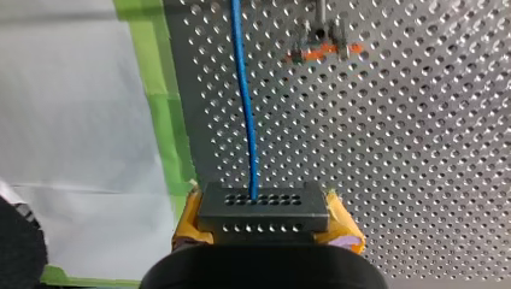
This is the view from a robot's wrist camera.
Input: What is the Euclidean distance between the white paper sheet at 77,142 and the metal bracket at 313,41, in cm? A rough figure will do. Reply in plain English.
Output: The distance separating the white paper sheet at 77,142 and the metal bracket at 313,41 is roughly 33 centimetres.
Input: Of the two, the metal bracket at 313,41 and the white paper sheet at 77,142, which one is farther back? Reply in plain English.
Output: Of the metal bracket at 313,41 and the white paper sheet at 77,142, the one with the larger depth is the white paper sheet.
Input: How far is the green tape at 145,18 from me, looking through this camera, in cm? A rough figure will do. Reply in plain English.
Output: Along the camera's viewing axis, the green tape at 145,18 is 37 centimetres out.
